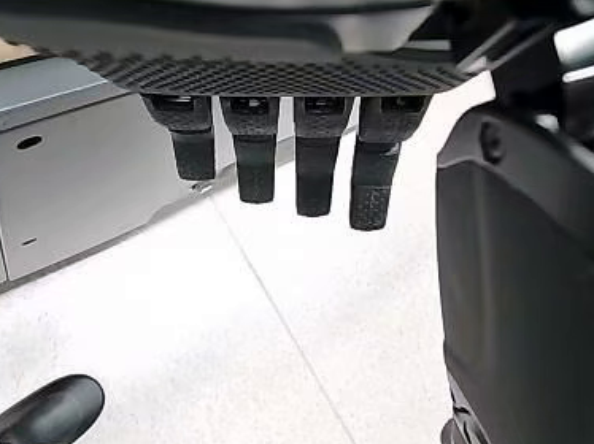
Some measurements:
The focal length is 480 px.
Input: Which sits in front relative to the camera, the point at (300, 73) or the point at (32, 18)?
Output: The nearer one is the point at (32, 18).
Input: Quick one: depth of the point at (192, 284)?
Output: The point at (192, 284) sits about 24.1 in away.
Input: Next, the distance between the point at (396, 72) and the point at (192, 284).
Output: Roughly 22.4 in in a straight line.
